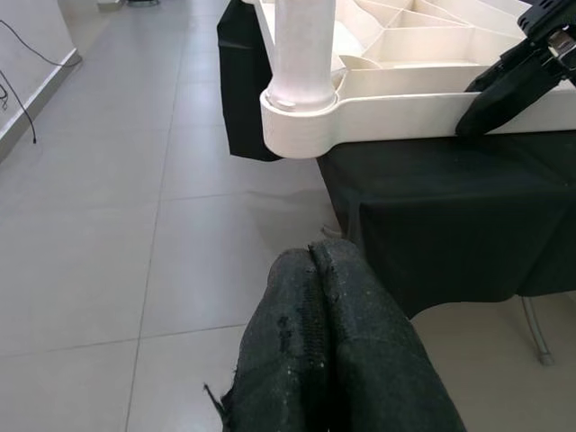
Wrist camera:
As the crow flies, the point at x=546, y=374 to the metal leg at x=535, y=328 is 0.100 meters.
From the look of it, the metal leg at x=535, y=328 is 0.859 meters from the camera.
The point at x=320, y=109 and the point at x=330, y=309 differ in depth, and the closer of them is the point at x=330, y=309.
The photo places the point at x=162, y=273 at a depth of 1.013 meters.
The point at x=546, y=374 lies at roughly 0.817 meters from the camera.
